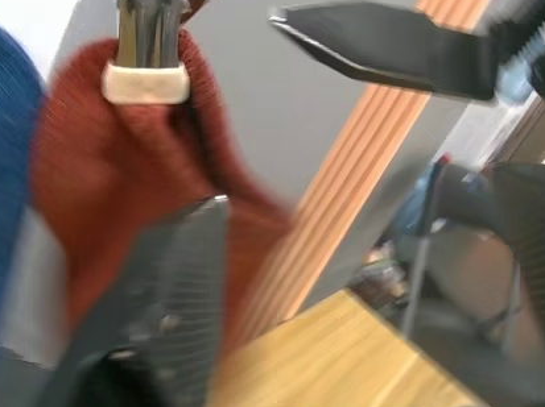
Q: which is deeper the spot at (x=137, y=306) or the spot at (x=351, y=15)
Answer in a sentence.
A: Depth comparison of the spot at (x=137, y=306) and the spot at (x=351, y=15): the farther is the spot at (x=351, y=15).
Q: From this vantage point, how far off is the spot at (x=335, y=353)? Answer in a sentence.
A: The spot at (x=335, y=353) has a depth from the camera of 0.452 metres.
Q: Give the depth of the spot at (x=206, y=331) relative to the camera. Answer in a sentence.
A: The picture puts the spot at (x=206, y=331) at a depth of 0.087 metres.
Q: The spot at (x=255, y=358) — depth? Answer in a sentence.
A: The camera is separated from the spot at (x=255, y=358) by 0.395 metres.
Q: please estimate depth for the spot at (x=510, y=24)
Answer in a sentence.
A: The spot at (x=510, y=24) appears at a camera distance of 0.142 metres.
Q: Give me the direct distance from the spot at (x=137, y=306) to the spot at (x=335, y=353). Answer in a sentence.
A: The distance separating the spot at (x=137, y=306) and the spot at (x=335, y=353) is roughly 0.399 metres.
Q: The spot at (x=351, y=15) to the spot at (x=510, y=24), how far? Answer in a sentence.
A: The vector from the spot at (x=351, y=15) to the spot at (x=510, y=24) has a length of 0.046 metres.
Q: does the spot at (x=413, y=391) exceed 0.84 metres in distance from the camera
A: No.
